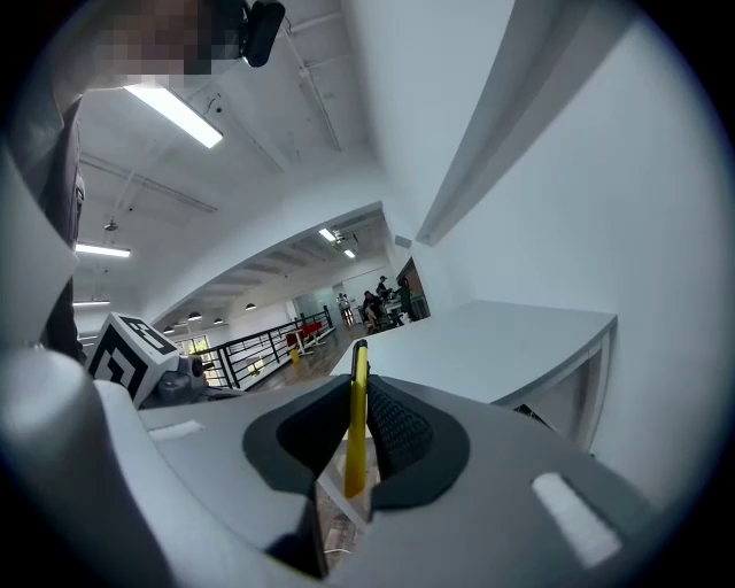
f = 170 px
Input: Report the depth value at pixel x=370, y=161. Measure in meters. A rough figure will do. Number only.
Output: 2.0
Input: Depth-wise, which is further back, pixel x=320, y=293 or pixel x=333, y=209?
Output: pixel x=320, y=293
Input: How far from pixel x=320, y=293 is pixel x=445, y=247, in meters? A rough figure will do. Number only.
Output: 4.1
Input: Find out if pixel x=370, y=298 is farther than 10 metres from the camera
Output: No
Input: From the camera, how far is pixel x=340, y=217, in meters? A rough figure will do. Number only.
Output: 2.1
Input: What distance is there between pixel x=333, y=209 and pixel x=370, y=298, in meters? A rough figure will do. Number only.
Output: 3.0
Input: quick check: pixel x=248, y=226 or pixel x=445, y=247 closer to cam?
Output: pixel x=445, y=247
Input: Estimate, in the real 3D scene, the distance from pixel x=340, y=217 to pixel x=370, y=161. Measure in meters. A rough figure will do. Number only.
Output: 0.9
